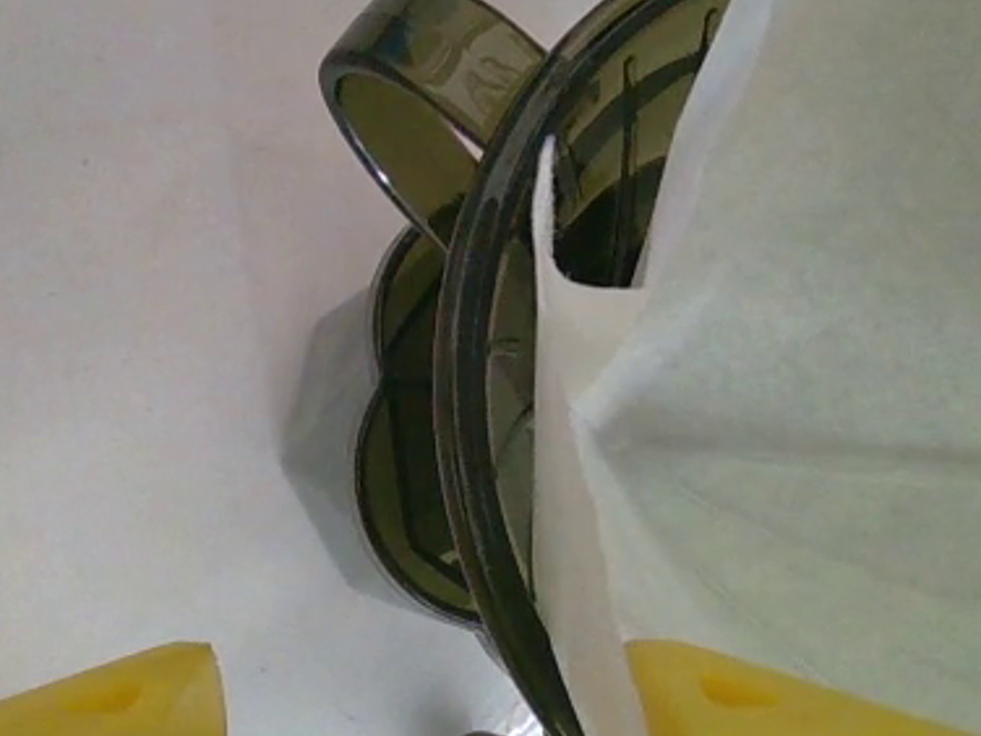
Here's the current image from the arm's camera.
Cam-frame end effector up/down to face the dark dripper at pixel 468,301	up
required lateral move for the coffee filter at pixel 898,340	right
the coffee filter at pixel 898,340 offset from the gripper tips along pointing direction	5.3 cm
